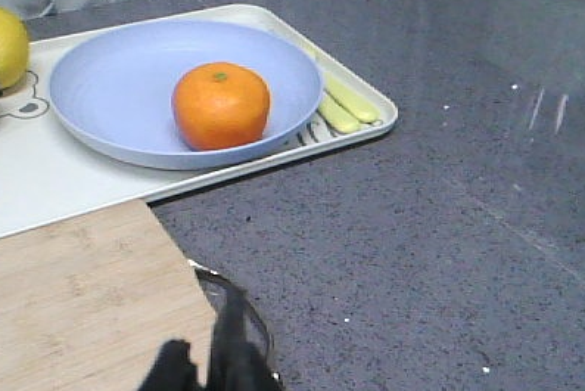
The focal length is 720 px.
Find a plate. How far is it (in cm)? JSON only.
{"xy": [115, 83], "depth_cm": 65.0}
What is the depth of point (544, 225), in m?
0.50
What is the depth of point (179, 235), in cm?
49.1
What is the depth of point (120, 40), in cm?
66.4
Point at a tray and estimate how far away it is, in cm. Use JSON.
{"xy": [19, 176], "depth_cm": 54.0}
